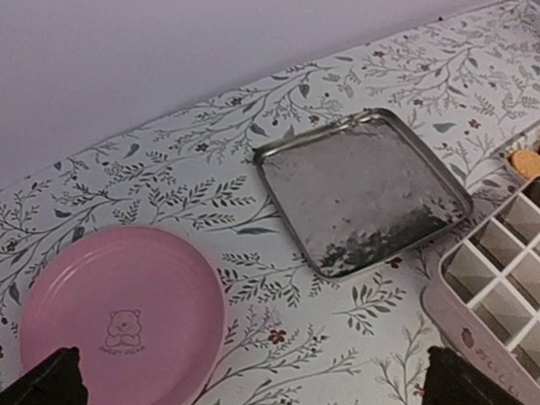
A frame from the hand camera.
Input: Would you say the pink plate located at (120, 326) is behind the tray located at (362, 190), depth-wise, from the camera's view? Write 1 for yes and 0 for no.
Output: 0
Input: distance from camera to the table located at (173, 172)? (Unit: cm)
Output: 45.7
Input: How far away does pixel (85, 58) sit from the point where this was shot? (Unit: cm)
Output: 41.5
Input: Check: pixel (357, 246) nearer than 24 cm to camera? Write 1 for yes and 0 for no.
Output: 0
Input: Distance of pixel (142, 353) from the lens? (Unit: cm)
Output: 32.1
